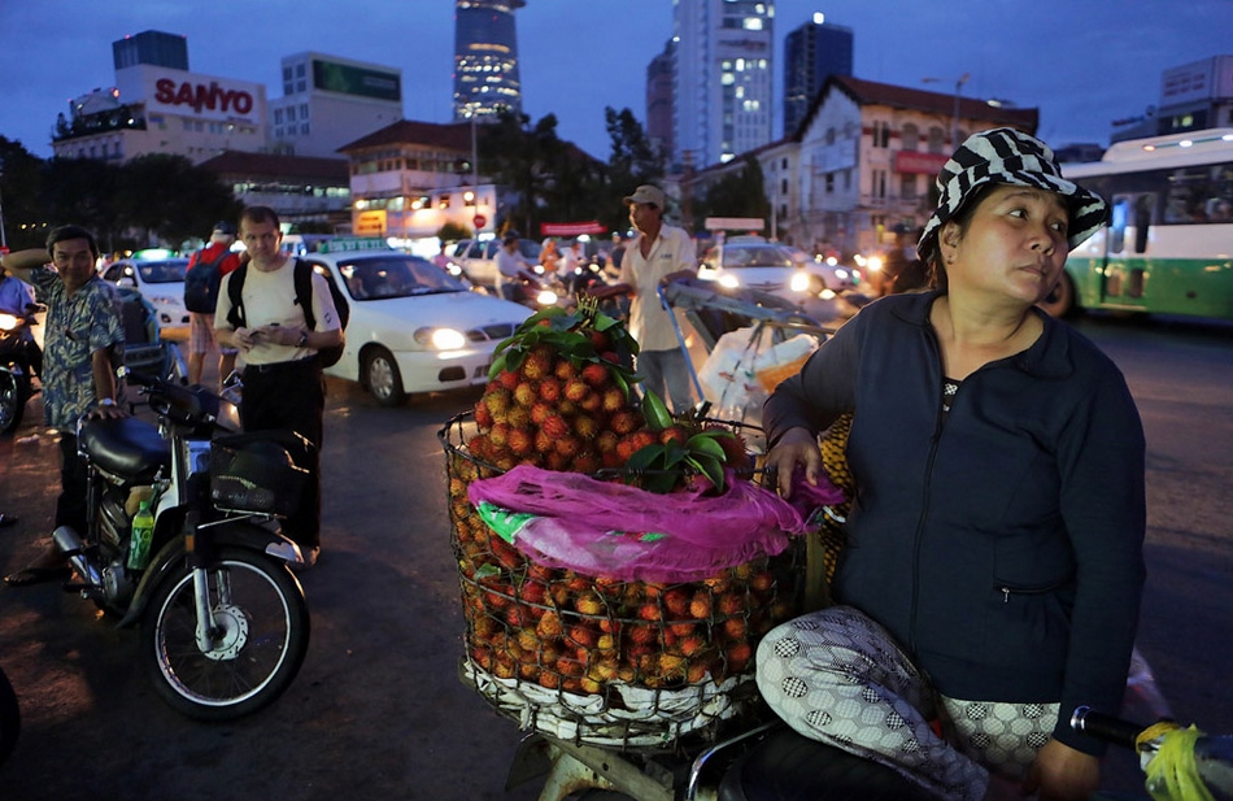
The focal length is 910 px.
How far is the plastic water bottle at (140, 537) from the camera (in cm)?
403.5
